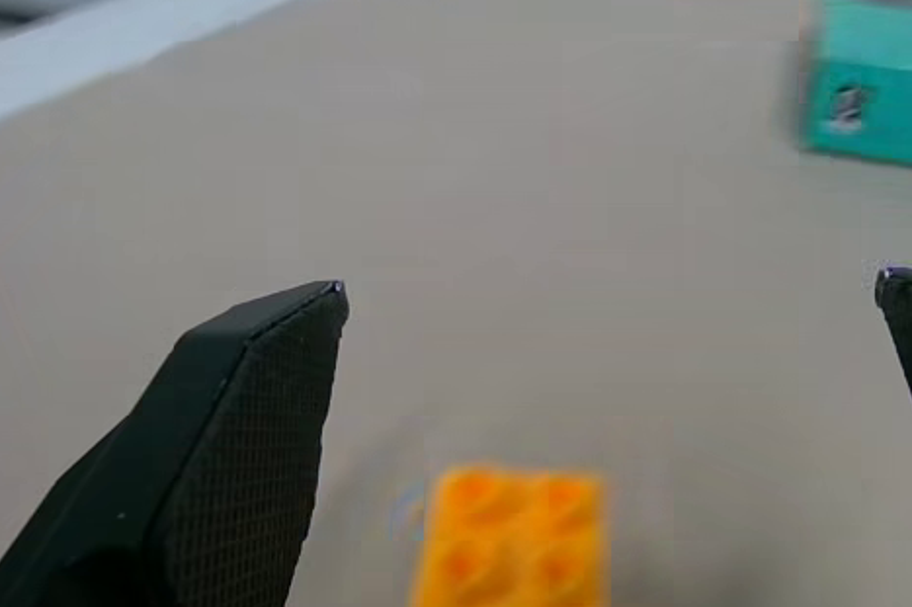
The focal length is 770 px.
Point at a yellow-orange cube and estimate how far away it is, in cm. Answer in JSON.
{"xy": [508, 592], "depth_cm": 11.4}
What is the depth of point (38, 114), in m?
0.354
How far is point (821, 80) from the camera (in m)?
0.316
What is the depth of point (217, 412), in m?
0.066
